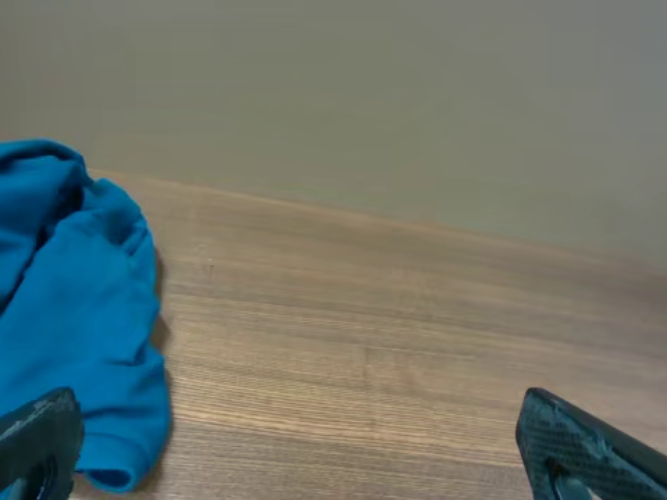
In this image, the navy fabric garment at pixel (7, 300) sits on the gripper's left.
Along the tool axis, the navy fabric garment sits beyond the tool tip by 18 centimetres.
